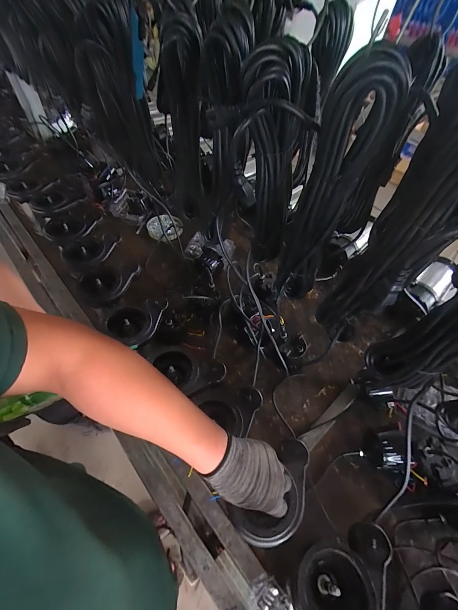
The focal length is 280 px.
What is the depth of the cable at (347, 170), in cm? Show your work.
Edges: (399, 50), (274, 299)
True span ≈ 36.3 cm
Span in pixels = √((399 - 274)² + (299 - 50)²) = 279 px
Depth = focal length · true span / span in pixels = 280 · 36.3 / 279 = 36.4 cm
